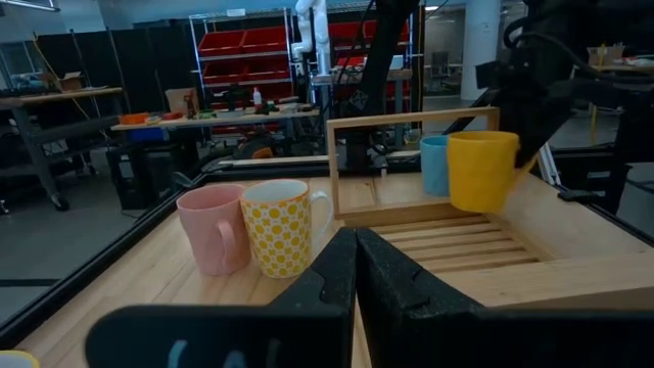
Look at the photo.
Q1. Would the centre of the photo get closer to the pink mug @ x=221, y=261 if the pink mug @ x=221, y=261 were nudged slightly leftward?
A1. no

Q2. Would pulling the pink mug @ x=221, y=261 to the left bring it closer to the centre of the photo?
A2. no

